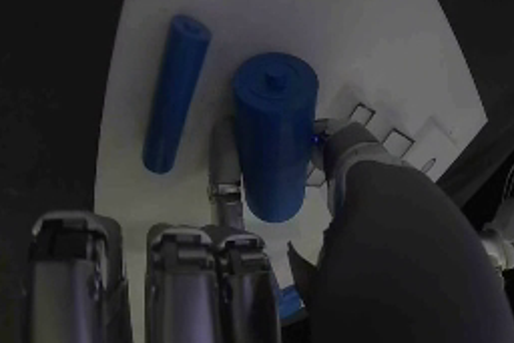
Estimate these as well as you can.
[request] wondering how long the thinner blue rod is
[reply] 5cm
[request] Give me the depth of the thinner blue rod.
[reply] 9cm
